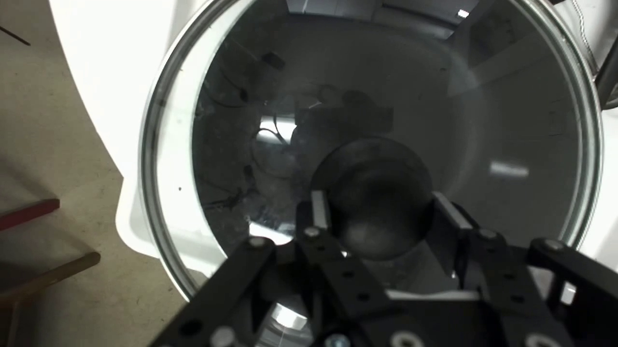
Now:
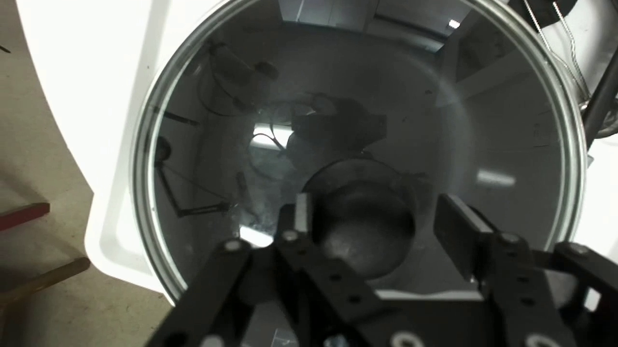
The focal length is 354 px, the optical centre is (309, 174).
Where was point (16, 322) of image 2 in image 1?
[28, 317]
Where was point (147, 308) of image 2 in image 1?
[158, 301]
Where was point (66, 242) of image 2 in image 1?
[76, 237]
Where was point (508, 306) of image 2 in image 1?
on the gripper
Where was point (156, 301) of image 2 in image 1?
[166, 294]
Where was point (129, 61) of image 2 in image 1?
[155, 46]
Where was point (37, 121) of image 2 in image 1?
[45, 118]
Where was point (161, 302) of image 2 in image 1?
[171, 294]
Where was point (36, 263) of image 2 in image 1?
[47, 259]
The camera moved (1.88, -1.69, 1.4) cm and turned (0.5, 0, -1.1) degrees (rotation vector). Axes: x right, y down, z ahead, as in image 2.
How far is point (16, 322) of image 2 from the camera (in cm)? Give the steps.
In image 1: (28, 317)
Lens distortion: small
With the camera's turn undone = (28, 317) rotated by (-0.5, 0, 1.1) degrees = (24, 315)
Parallax in x = 24 - 16 = 8 px, too small to triangulate
Estimated depth ≈ 124.6 cm
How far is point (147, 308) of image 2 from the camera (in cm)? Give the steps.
In image 1: (158, 301)
Lens distortion: small
With the camera's turn undone = (158, 301) rotated by (-0.5, 0, 1.1) degrees = (155, 302)
Parallax in x = 155 - 147 = 8 px, too small to triangulate
Estimated depth ≈ 119.1 cm
